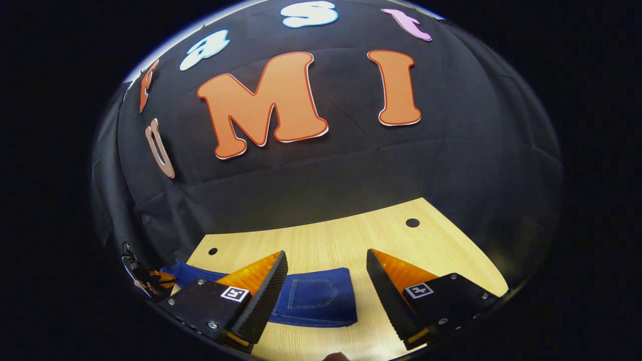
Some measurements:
In this picture, how far from the camera is the point at x=429, y=95? Answer in centimeters. Leave out the unit.

37.8

Camera distance of the point at x=434, y=177? Answer in centimeters. Leave out the unit.

58.1

Find the depth of the point at x=250, y=292. Answer in centimeters. Leave out the unit.

6.9

Give me the direct distance from the point at x=434, y=177 to the point at x=255, y=179. Answer in centimeters. Leave out the unit.

71.9

